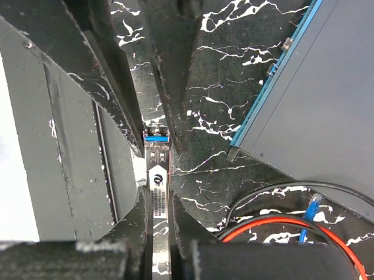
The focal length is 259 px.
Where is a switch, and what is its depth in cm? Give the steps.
Location: (328, 99)
Edges: (302, 18), (302, 180)
Apparent span = 180 − 18 = 162 px
True span ≈ 20.5 cm
Distance from the camera = focal length × true span ÷ apparent span = 259 × 20.5 ÷ 162 = 32.8 cm
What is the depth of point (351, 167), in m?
0.318
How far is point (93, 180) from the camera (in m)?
0.380
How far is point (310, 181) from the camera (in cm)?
32.2
